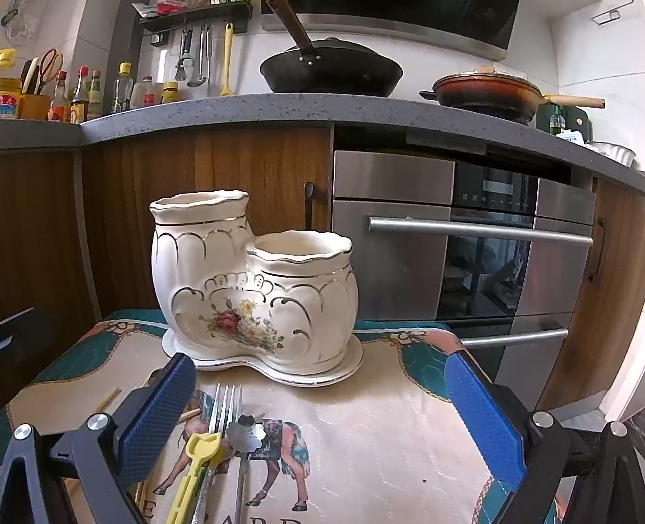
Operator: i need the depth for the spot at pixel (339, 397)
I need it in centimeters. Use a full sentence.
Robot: The distance from the camera to the spot at pixel (339, 397) is 23.3 cm.
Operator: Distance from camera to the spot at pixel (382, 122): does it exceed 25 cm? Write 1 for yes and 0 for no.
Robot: 1
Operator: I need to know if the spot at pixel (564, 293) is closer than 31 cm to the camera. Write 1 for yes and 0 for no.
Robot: 0
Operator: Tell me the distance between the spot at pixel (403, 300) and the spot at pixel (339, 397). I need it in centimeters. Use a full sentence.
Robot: A straight line from the spot at pixel (403, 300) to the spot at pixel (339, 397) would be 32.9 cm long.
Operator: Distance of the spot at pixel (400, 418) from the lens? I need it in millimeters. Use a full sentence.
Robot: Measured from the camera, the spot at pixel (400, 418) is 208 mm away.
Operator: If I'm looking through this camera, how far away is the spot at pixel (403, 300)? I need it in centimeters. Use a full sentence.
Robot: The spot at pixel (403, 300) appears at a camera distance of 53.3 cm.
